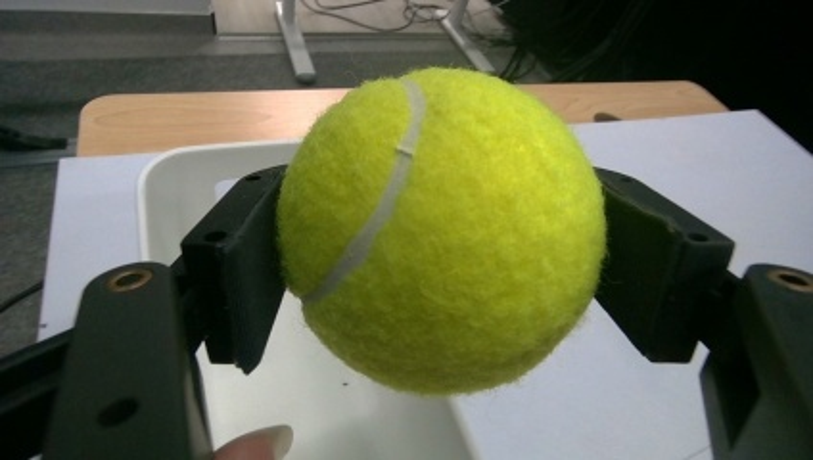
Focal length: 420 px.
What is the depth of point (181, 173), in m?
0.198
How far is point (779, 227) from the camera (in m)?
0.425
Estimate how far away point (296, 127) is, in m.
0.388
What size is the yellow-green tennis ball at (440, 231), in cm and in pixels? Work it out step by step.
Real size ≈ 5.6 cm
Edge pixels: (278, 231), (604, 231)
Apparent size = 604 - 278 = 326 px
